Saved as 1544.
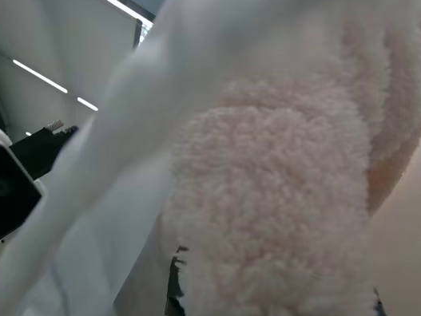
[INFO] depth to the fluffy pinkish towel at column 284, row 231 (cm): 5.6
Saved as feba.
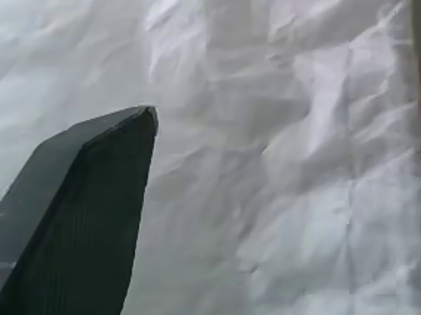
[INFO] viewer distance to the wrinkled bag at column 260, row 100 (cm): 14.3
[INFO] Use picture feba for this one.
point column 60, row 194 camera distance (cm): 7.1
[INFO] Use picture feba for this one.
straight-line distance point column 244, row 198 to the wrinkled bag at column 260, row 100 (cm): 2.5
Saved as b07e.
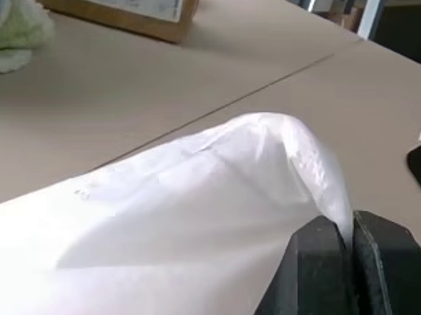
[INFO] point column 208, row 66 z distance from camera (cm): 45.0
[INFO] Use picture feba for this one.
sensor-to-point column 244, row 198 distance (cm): 13.5
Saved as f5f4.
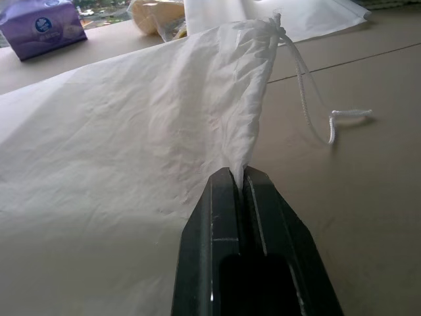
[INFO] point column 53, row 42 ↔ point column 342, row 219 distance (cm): 45.5
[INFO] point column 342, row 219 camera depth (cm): 13.3
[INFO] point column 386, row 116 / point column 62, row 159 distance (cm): 21.2
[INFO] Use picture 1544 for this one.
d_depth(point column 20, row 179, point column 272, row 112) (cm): 7.5
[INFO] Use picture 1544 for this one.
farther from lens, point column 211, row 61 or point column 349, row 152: point column 211, row 61
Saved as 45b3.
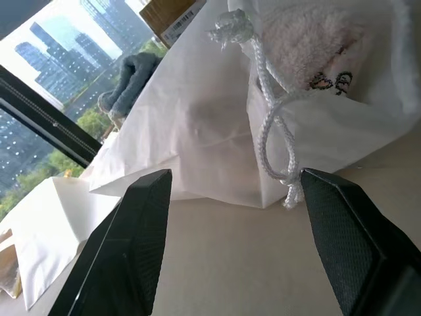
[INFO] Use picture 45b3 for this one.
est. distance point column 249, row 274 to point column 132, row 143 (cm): 12.4
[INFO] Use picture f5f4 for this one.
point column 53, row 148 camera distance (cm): 13.4
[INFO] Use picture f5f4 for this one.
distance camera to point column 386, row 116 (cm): 18.7
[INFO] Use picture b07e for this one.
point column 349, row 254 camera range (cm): 8.1
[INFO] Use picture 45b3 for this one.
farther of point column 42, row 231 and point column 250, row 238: point column 42, row 231
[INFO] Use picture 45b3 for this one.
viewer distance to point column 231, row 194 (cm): 16.5
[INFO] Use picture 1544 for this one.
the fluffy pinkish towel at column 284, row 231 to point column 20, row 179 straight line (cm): 12.7
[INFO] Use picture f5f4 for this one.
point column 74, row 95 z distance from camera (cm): 15.1
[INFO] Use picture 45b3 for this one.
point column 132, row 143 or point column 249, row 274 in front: point column 249, row 274
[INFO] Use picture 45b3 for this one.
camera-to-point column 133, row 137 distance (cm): 19.5
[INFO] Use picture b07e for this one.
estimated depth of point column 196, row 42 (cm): 48.5
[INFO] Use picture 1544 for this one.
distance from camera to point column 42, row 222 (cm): 11.9
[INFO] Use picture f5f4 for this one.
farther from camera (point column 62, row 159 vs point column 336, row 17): point column 336, row 17
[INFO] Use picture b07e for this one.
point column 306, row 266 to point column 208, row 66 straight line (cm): 38.7
